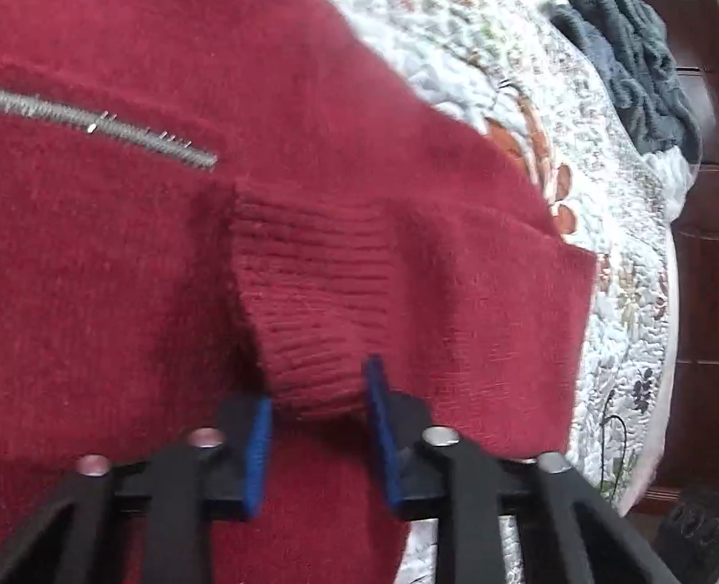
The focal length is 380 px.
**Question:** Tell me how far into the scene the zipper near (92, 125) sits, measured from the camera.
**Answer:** Depth: 8.1 cm.

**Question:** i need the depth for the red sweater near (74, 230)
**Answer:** The depth is 8.0 cm.

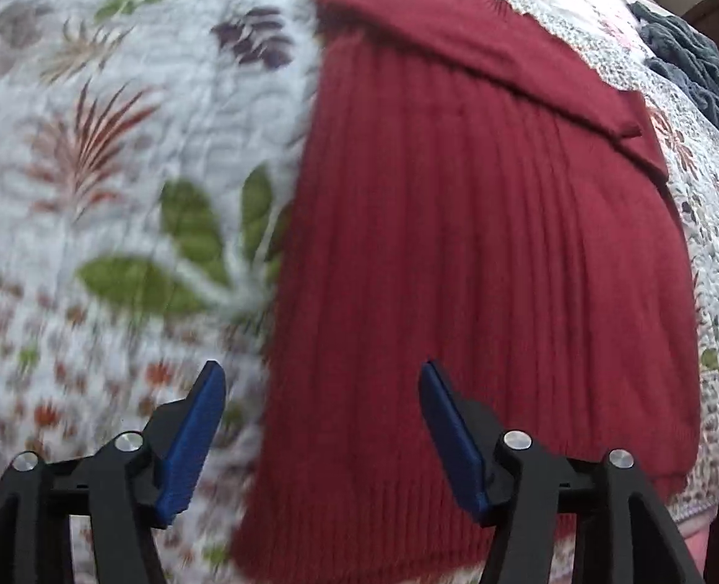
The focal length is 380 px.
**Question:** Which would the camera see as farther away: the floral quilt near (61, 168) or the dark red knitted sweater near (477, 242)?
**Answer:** The dark red knitted sweater is the more distant one.

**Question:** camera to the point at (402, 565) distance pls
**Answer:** I'd say 15.6 cm.

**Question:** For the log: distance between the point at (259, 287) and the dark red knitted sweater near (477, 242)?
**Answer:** Close to 13.2 cm.

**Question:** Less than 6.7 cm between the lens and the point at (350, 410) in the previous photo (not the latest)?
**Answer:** no

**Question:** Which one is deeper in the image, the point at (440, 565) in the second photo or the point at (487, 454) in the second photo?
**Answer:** The point at (440, 565) in the second photo sits farther back.

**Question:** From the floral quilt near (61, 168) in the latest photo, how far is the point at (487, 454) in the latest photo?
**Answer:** Roughly 22.9 cm in a straight line.

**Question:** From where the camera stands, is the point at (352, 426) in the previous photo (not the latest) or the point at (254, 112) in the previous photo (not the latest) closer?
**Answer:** The point at (254, 112) in the previous photo (not the latest), I think.

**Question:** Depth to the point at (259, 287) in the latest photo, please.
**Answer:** Roughly 17.1 cm from the viewpoint.

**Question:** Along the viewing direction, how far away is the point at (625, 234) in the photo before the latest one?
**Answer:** Maybe 48.9 cm.

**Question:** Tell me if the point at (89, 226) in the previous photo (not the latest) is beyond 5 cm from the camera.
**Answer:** yes

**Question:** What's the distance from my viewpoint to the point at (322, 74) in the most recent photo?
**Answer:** 20.7 cm, roughly.

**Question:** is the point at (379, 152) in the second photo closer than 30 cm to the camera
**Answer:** yes

